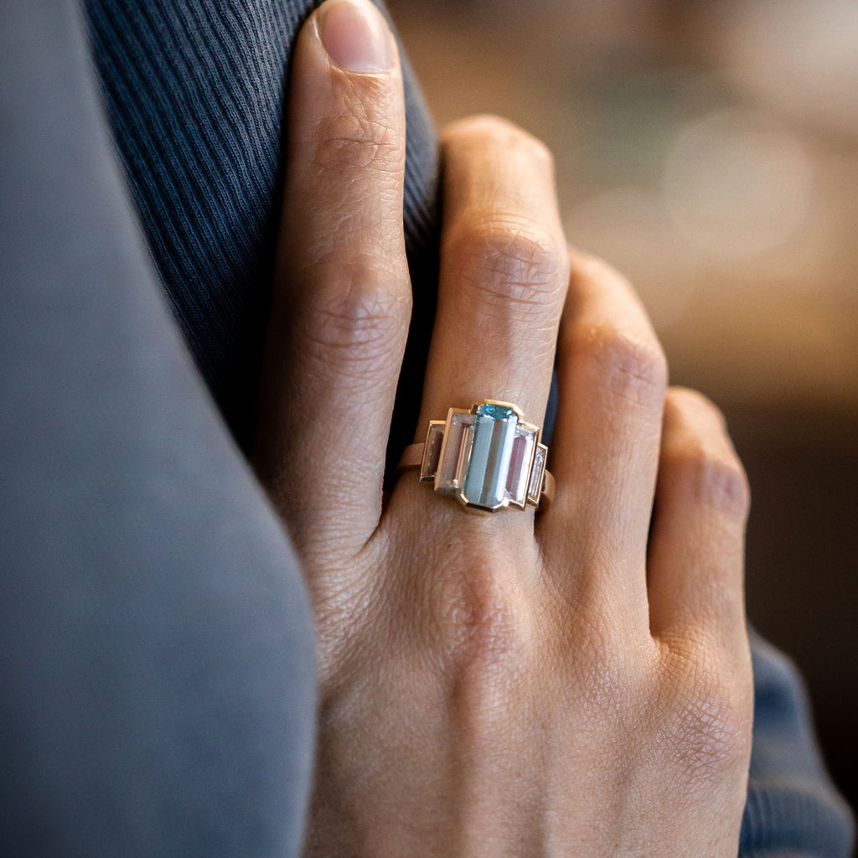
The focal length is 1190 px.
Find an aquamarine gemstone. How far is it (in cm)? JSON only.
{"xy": [489, 456], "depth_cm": 16.4}
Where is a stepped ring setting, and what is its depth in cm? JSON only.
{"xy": [485, 459], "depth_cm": 16.4}
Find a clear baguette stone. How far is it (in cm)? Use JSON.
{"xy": [453, 450], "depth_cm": 16.4}
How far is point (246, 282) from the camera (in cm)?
15.7
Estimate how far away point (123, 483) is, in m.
0.116
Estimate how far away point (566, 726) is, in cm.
17.0
